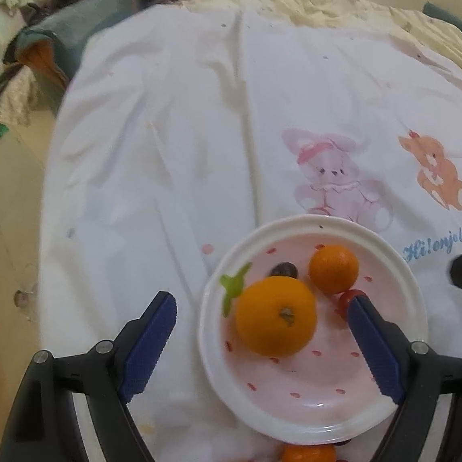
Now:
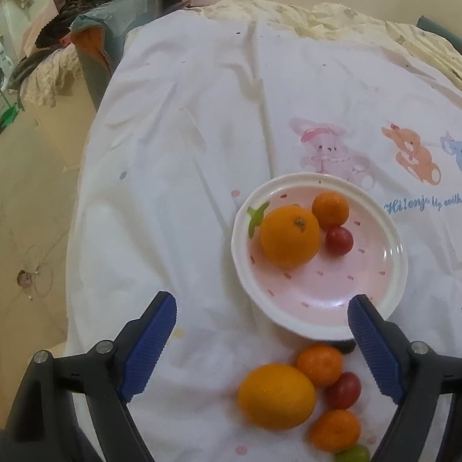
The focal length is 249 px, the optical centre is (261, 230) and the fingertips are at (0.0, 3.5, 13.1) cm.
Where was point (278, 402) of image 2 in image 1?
out of view
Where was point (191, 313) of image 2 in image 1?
[158, 408]
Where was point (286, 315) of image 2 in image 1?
[270, 417]
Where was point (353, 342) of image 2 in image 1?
[348, 439]
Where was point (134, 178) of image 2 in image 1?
[83, 235]
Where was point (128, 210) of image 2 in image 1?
[79, 279]
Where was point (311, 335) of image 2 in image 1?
[299, 441]
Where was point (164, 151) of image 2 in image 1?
[121, 191]
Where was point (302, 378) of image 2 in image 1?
out of view
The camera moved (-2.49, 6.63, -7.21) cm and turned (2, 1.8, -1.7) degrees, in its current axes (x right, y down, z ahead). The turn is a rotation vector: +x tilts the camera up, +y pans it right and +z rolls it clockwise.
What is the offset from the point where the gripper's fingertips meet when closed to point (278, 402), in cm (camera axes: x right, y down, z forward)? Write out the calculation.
Match in image 1: out of view, so can't triangulate
Estimated depth ≈ 15.0 cm
Right of the camera ≈ 1.2 cm
Down from the camera ≈ 12.6 cm
From the fingertips = (right, down, depth) - fingertips = (1.2, 12.6, 15.0) - (0.0, 3.5, 13.1) = (1.2, 9.1, 1.9) cm
Would closing now pinch that exact spot? no
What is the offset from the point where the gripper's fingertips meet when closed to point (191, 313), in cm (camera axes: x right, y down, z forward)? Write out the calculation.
Match in image 1: (158, 408)
Lens distortion: too large to triangulate
Estimated depth ≈ 21.0 cm
Right of the camera ≈ -6.3 cm
Down from the camera ≈ 7.5 cm
From the fingertips = (right, down, depth) - fingertips = (-6.3, 7.5, 21.0) - (0.0, 3.5, 13.1) = (-6.3, 4.0, 7.9) cm
Would closing now pinch that exact spot? no
